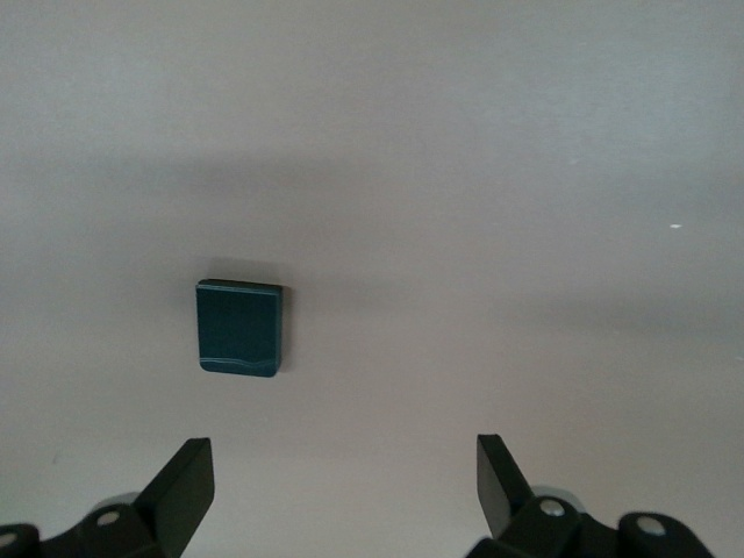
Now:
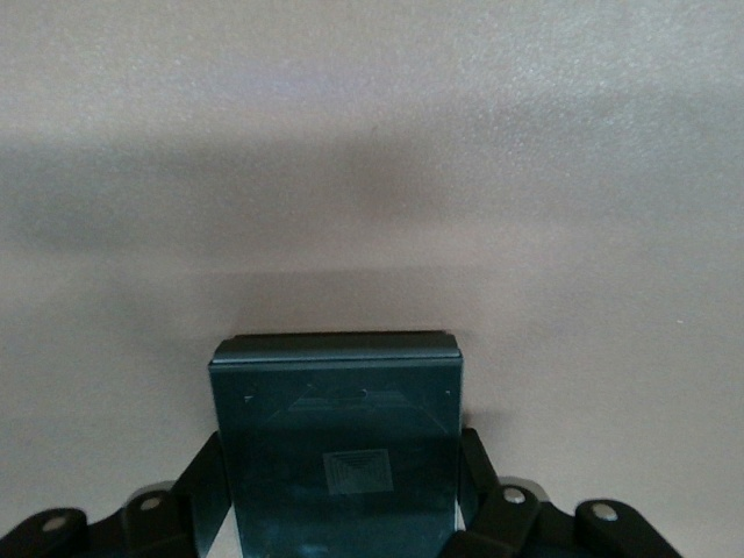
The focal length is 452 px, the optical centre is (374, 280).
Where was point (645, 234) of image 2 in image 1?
[339, 257]
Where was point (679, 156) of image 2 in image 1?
[347, 233]
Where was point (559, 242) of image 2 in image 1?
[310, 257]
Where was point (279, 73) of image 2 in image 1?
[221, 195]
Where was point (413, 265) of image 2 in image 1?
[262, 259]
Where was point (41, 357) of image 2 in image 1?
[133, 278]
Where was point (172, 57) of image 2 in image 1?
[189, 187]
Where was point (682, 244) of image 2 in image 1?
[352, 262]
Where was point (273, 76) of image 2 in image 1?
[220, 196]
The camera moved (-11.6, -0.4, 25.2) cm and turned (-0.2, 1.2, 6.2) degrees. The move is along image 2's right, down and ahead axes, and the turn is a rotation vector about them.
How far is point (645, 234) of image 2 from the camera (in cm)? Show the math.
Same point in image 1: (339, 257)
Lens distortion: small
Corrected for the turn = (339, 257) rotated by (0.2, -1.2, -6.2) degrees = (327, 260)
Shift in x = 327 - 645 = -318 px
Pixels from centre = 327 - 374 = -47 px
Depth = (focal length × move right - pixels from centre × move ahead) / shift = (452 × (-11.6) - (-47) × 25.2) / (-318) = (-5243.2 - (-1184.4)) / (-318) = -4058.8 / (-318) = 12.8 cm
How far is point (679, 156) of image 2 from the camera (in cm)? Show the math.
Same point in image 1: (347, 233)
Lens distortion: small
Corrected for the turn = (347, 233) rotated by (0.2, -1.2, -6.2) degrees = (332, 235)
Shift in x = 332 - 679 = -347 px
Pixels from centre = 332 - 374 = -42 px
Depth = (focal length × move right - pixels from centre × move ahead) / shift = (452 × (-11.6) - (-42) × 25.2) / (-347) = (-5243.2 - (-1058.4)) / (-347) = -4184.8 / (-347) = 12.1 cm
